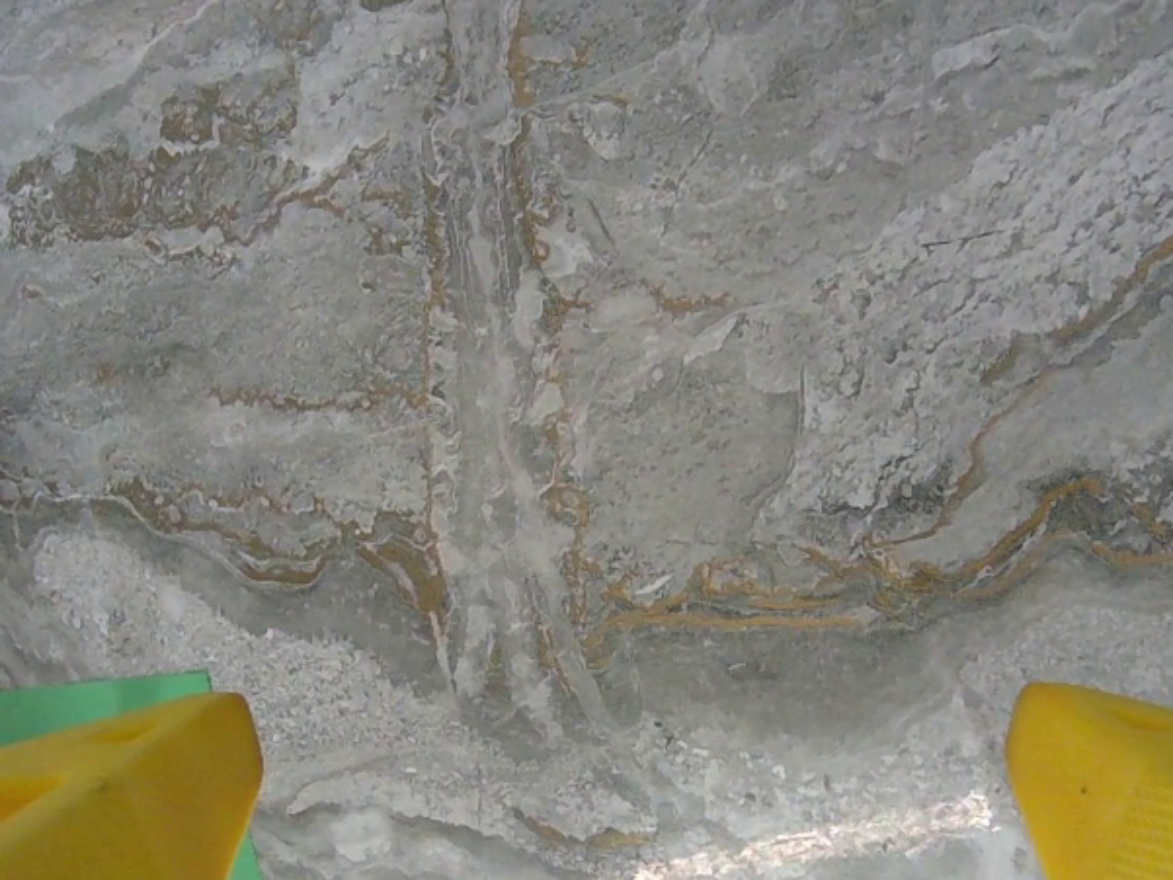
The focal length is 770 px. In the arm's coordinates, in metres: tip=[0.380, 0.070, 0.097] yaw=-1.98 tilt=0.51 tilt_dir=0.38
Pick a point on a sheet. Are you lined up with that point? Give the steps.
Sheet: pixel (79, 695)
Spot straight below the gripper: (770, 565)
Gap right in the image: about -0.237 m
Gap up in the image: about -0.062 m
Image right, in the arm's axes = (cos(yaw), sin(yaw)) = (cos(-1.98), sin(-1.98)) = (-0.398, -0.917)
Image up, in the arm's axes = (-sin(yaw), cos(yaw)) = (0.917, -0.398)
Move = gap right * image right + gap up * image up = -0.237 * (-0.398, -0.917) + (-0.062) * (0.917, -0.398) = (0.037, 0.242) m
Target = tip + move = (0.380, 0.070) + (0.037, 0.242) = (0.417, 0.312) m
Length of the move = sqrt(0.037^2 + 0.242^2) = 0.245 m
Lined up (within 0.02 m)? 0.245 >= 0.02, so no
